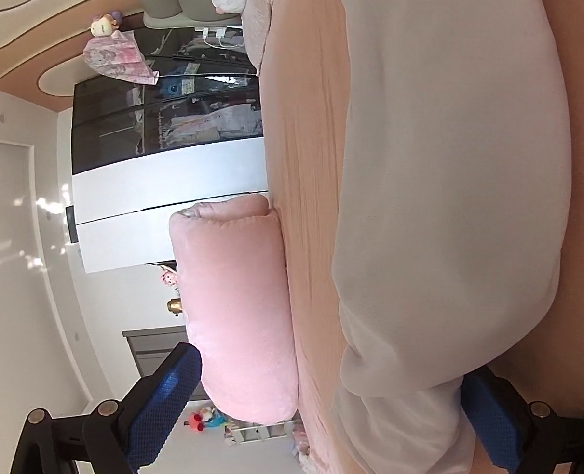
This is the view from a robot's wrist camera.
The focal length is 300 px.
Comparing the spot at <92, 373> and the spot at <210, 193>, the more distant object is the spot at <92, 373>.
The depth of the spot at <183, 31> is 1.84 m.
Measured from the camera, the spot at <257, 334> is 0.86 m away.
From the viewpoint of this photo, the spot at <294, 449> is 1.90 m away.
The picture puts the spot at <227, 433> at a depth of 2.16 m.
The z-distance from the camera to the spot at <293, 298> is 0.76 m.
